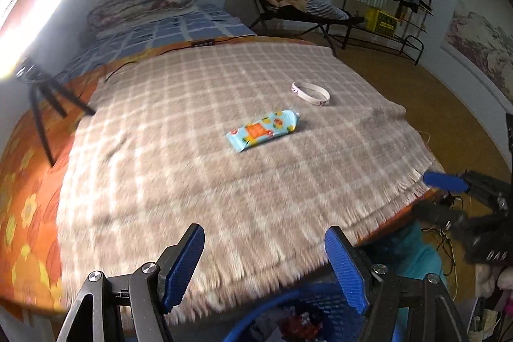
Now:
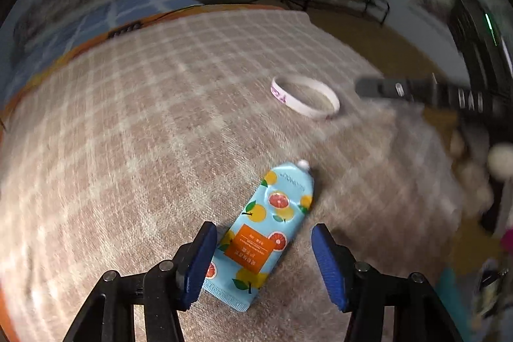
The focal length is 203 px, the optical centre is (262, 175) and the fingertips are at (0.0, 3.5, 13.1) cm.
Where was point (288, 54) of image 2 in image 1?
[307, 73]
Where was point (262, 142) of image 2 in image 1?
[281, 107]
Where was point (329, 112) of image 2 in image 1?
[321, 100]
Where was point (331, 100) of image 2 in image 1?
[325, 96]
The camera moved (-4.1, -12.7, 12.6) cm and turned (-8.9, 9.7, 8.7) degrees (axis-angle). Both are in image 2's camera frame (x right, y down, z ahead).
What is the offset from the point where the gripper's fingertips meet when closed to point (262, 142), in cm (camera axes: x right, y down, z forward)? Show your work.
Same point in image 1: (281, 107)
Lens distortion: too large to triangulate
Depth ~ 16.1 cm
Right of the camera = (x - centre x) * depth / focal length = (262 - 262) * 16.1 / 203 = 0.0 cm
Down from the camera = (y - centre y) * depth / focal length = (142 - 175) * 16.1 / 203 = -2.6 cm
From the fingertips = (right, down, depth) - fingertips = (0.0, -2.6, 16.1) - (0.0, 3.5, 13.1) = (0.0, -6.1, 3.0) cm
Between the fingers? no
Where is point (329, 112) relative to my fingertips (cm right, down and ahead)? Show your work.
Same point in image 1: (321, 100)
Lens distortion: small
With the camera's turn undone = (321, 100) rotated by (8.9, -9.7, -8.7) degrees = (273, 59)
Disparity in x = 273 - 329 = -56 px
Pixels from centre = 273 - 262 = 11 px
Depth = (focal length * move right - pixels from centre * move ahead) / disparity = (203 * (-4.1) - 11 * 12.6) / (-56) = (-832.3 - 138.6) / (-56) = -970.9 / (-56) = 17.3 cm
Right of the camera ~ 6.1 cm
Down from the camera ~ -5.8 cm
From the fingertips = (right, down, depth) - fingertips = (6.1, -5.8, 17.3) - (0.0, 3.5, 13.1) = (6.1, -9.3, 4.2) cm
Between the fingers? no
